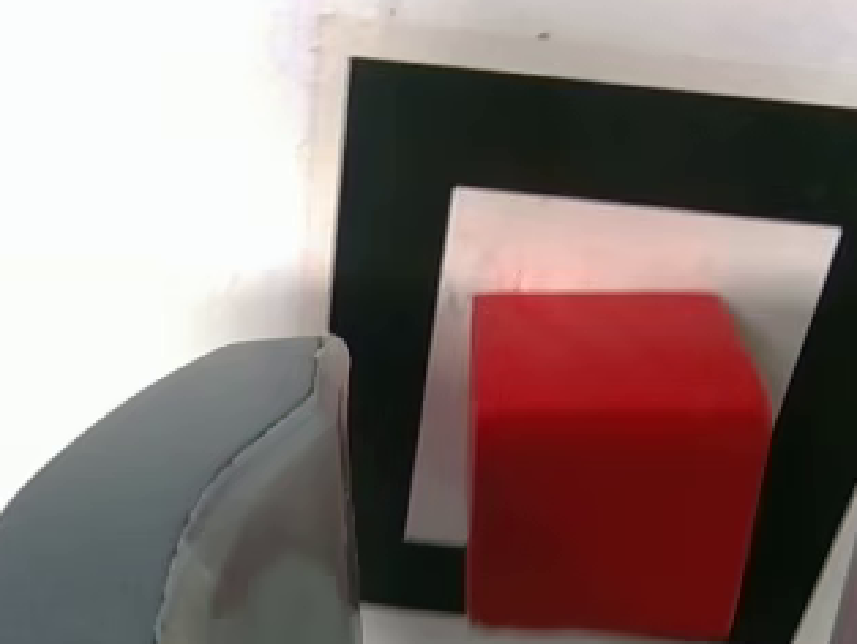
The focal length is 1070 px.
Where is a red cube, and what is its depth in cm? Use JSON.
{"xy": [618, 405], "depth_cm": 14.7}
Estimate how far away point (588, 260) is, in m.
0.17
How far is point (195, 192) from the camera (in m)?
0.17
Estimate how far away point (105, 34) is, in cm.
16.2
